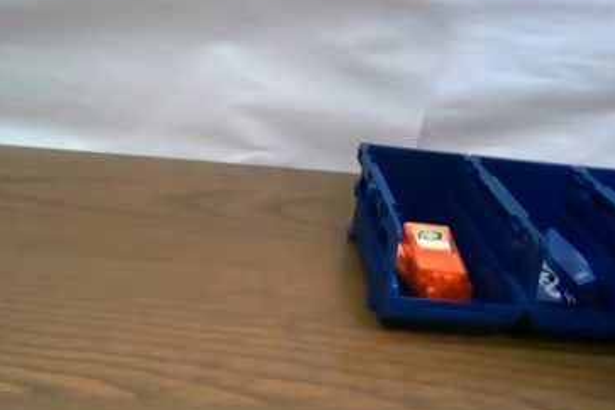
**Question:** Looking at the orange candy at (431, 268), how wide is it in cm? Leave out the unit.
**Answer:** 4.7

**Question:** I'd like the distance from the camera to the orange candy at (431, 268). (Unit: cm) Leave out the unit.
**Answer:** 38.7

